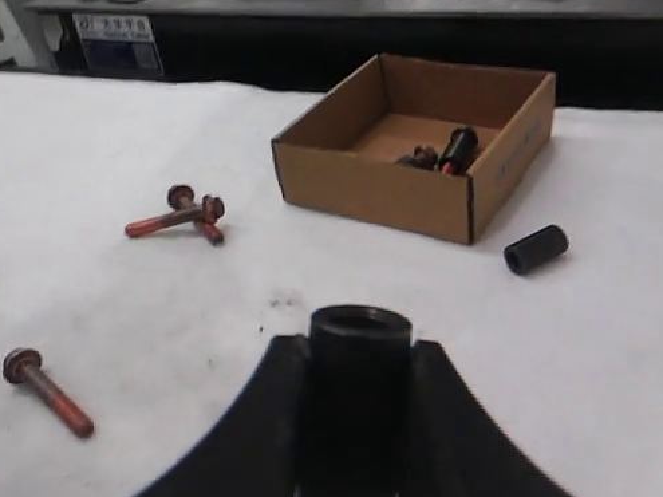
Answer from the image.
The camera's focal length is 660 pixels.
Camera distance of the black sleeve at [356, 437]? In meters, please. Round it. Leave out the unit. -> 0.11
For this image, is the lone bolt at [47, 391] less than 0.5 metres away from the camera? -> yes
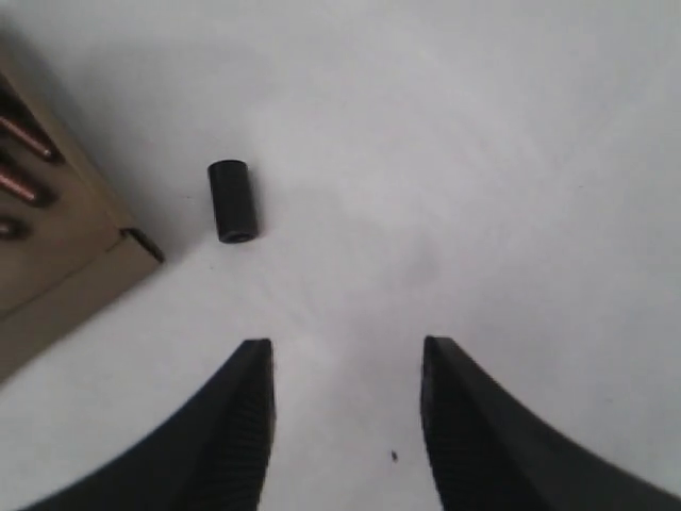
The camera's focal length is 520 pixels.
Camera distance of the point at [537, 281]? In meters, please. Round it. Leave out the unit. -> 0.27
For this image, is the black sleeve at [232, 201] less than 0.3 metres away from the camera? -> yes
